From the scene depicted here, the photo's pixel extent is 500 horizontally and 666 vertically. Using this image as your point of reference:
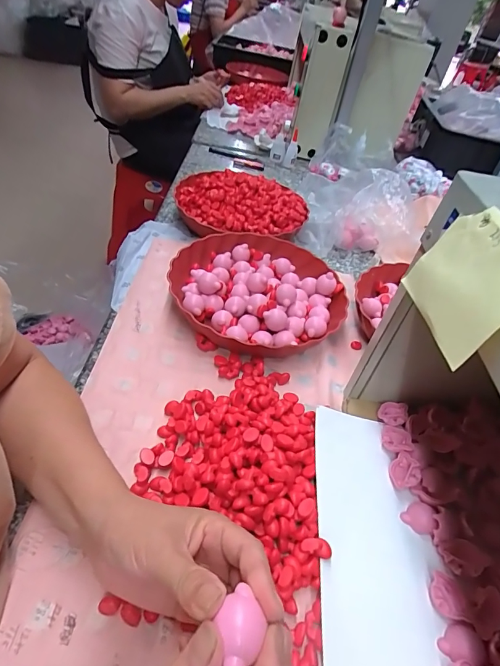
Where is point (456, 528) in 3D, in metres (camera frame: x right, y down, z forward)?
(0.185, 0.176, 0.348)

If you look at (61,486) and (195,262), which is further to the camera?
(195,262)

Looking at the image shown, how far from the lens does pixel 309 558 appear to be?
31.8 centimetres

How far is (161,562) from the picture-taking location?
0.723 ft

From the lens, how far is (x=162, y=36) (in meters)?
1.250

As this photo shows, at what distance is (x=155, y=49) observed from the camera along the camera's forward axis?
1.235m

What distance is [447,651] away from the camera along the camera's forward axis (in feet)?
0.956

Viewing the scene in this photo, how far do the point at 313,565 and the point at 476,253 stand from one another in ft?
0.880

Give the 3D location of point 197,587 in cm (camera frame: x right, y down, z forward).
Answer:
(-2.7, 13.3, 20.3)

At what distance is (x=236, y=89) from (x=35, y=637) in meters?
1.553

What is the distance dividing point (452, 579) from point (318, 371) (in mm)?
248

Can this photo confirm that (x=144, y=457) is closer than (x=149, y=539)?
No

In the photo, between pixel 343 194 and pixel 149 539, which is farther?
pixel 343 194

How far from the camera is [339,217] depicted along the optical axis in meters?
0.662

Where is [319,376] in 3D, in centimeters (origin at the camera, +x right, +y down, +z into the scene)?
(8.8, 5.5, 49.2)

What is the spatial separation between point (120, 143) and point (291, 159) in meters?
0.714

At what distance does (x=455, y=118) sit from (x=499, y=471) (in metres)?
1.078

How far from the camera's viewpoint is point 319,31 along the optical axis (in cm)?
90.8

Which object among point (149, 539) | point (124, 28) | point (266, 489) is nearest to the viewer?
point (149, 539)

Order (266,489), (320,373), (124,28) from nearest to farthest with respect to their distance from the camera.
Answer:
(266,489), (320,373), (124,28)

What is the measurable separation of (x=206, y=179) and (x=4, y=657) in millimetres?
679

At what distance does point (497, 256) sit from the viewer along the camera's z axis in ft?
0.742

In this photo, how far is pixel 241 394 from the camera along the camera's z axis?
441 mm
